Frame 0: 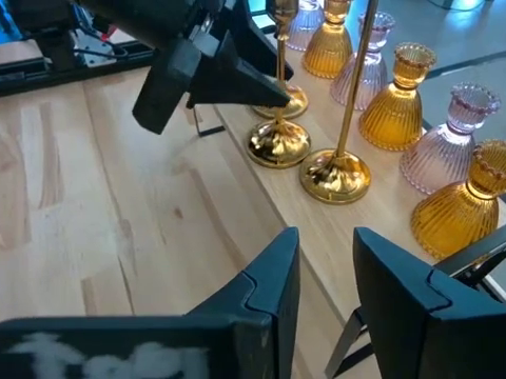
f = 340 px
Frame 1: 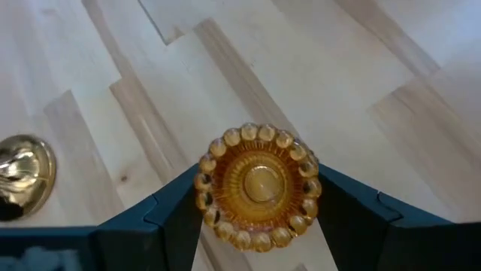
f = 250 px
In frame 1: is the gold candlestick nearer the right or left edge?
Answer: left
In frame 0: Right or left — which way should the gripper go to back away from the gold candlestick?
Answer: left
